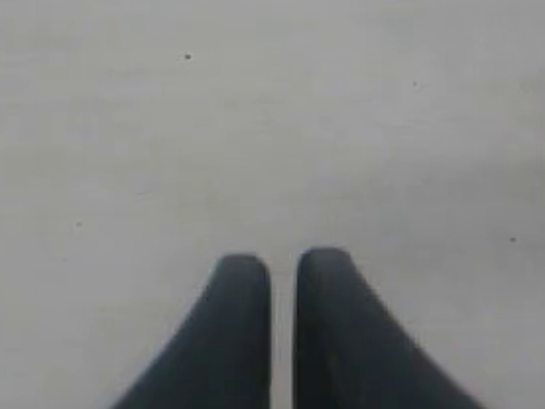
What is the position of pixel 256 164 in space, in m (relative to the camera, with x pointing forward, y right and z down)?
(0.418, -0.007, -0.017)

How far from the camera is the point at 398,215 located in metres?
0.393

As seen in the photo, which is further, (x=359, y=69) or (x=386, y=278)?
(x=359, y=69)

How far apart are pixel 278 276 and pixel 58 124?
0.353 metres

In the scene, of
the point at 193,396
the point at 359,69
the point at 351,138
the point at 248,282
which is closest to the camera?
the point at 193,396

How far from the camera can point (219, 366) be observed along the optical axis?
8.8 cm

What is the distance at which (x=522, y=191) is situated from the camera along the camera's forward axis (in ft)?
1.320

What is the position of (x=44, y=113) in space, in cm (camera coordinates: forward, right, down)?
(45.0, -10.6, -4.3)

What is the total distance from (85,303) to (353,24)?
0.753 feet

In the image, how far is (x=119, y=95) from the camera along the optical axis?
0.460 meters

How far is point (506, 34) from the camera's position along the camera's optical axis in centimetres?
50.1

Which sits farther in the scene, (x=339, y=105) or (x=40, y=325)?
(x=339, y=105)

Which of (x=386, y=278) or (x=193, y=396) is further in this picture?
(x=386, y=278)

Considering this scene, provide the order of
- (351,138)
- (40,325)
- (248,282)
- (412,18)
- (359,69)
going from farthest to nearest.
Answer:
1. (412,18)
2. (359,69)
3. (351,138)
4. (40,325)
5. (248,282)

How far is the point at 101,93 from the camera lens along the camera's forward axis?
0.462 m

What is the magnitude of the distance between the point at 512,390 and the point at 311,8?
0.265 metres

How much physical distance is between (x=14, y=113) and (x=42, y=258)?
0.103 meters

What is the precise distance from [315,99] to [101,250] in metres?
0.134

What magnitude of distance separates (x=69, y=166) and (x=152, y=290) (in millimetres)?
87

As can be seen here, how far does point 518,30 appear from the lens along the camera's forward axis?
0.503 m

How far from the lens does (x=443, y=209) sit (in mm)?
394

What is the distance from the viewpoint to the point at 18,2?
1.751 ft

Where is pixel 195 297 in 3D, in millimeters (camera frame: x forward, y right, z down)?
(359, -28, 34)
